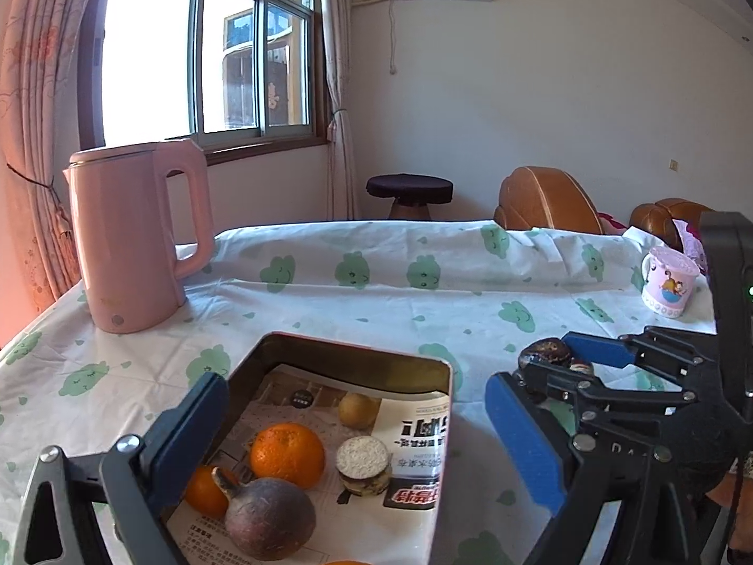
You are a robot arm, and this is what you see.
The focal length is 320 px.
Prompt: Would a line sliding down from the top of the photo reach the pink kettle before the yellowish-brown fruit at (x=359, y=409)?
A) yes
B) no
Response: A)

Prompt: To bring the yellowish-brown fruit at (x=359, y=409) toward the pink kettle, should the gripper drag it leftward in the image?
A) yes
B) no
Response: A)

Prompt: Suppose the pink kettle is dragged straight away from the yellowish-brown fruit at (x=359, y=409). Which way does it move in the camera's view, right or left?
A) right
B) left
Response: B)

